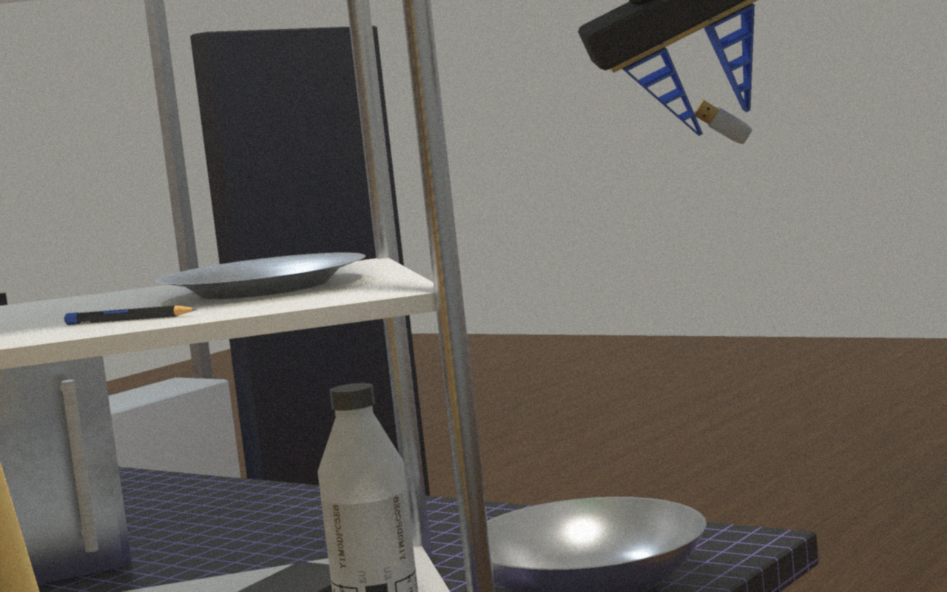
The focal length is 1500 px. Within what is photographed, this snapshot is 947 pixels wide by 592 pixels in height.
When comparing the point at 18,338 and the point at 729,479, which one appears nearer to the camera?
the point at 18,338

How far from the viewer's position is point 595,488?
152.54 inches

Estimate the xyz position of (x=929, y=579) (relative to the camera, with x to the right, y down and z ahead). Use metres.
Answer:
(0.892, 0.554, 2.941)

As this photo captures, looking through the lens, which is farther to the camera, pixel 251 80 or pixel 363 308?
pixel 251 80

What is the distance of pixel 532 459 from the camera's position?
4.266 m

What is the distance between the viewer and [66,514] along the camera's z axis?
4.420ft

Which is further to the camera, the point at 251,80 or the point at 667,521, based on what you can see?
the point at 251,80

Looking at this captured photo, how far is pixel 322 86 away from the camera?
3.374m

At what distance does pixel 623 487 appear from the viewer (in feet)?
12.665

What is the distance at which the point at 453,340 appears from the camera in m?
0.993

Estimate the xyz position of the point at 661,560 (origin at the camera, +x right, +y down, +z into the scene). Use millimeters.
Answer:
(137, 193, 1099)

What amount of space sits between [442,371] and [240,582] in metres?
4.582

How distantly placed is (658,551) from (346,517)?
0.299 metres

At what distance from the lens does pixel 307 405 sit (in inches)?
131.02

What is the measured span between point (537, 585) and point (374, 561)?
138mm

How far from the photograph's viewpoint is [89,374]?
1345 millimetres

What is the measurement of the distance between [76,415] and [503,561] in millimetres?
399
